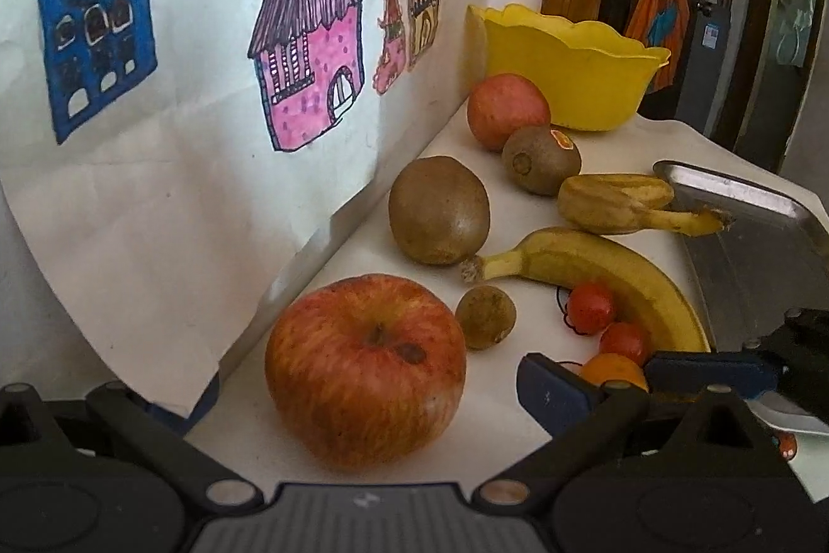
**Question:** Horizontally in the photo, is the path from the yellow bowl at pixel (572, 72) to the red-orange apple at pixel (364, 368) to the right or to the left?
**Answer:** left

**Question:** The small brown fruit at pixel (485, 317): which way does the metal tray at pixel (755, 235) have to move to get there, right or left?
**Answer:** left

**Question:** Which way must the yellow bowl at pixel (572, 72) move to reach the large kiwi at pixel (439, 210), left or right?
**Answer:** left

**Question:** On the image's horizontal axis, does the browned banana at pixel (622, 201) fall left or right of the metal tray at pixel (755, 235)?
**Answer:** left

